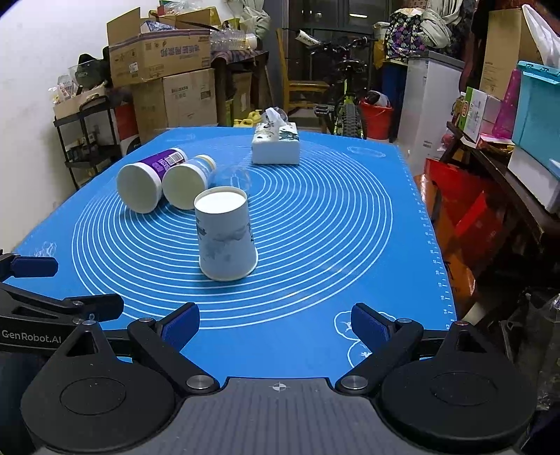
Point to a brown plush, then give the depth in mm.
I can't answer that: there isn't a brown plush in the photo.
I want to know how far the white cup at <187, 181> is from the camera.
338 millimetres
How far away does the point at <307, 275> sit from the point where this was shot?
270 millimetres
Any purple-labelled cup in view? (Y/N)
Y
